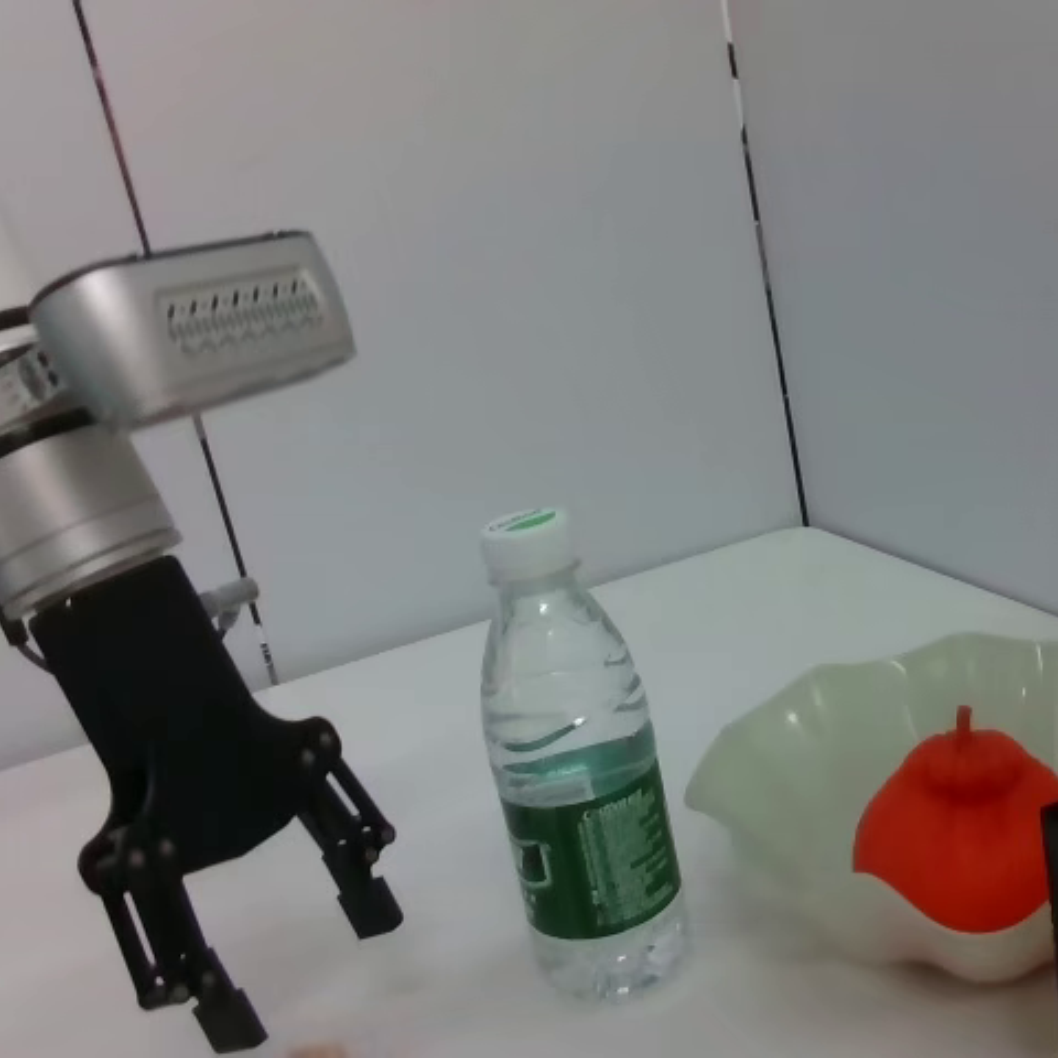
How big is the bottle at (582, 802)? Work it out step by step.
Actual size ≈ 18.0 cm
Edge pixels: (521, 514), (624, 995)
Apparent size = √((624 - 521)² + (995 - 514)²) = 492 px
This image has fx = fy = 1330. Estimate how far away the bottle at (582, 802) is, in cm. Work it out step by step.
Depth = focal length × actual size / apparent size = 1330 × 18.0 / 492 = 48.7 cm
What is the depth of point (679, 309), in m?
0.944
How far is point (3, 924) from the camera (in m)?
0.625
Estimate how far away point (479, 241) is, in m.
0.879
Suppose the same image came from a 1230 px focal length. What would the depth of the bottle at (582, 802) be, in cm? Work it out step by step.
Depth = focal length × actual size / apparent size = 1230 × 18.0 / 492 = 45.0 cm
